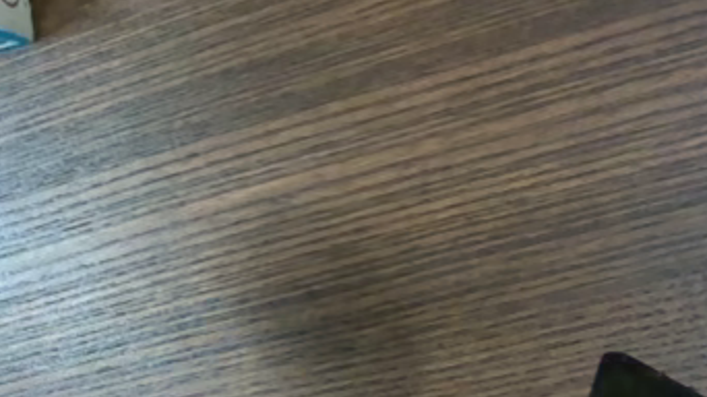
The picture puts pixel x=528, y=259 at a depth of 0.142 m.
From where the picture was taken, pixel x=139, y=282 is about 0.149 m away.
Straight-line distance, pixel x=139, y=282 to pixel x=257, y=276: 0.027 m.
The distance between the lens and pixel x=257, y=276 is 0.147 m.
